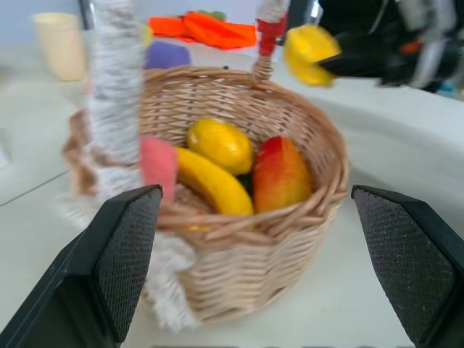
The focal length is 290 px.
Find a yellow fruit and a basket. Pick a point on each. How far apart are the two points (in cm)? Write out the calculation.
Yellow fruit: at (218, 141), depth ≈ 27.6 cm
Basket: at (243, 270), depth ≈ 16.1 cm
Difference across the image ≈ 8.9 cm
Depth difference = 27.6 − 16.1 = 11.5 cm
Distance = √(difference across the image² + depth difference²) = √(8.9² + 11.5²) = 14.5 cm
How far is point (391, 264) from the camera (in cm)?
8.0
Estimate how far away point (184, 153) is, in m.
0.273
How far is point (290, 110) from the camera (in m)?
0.270
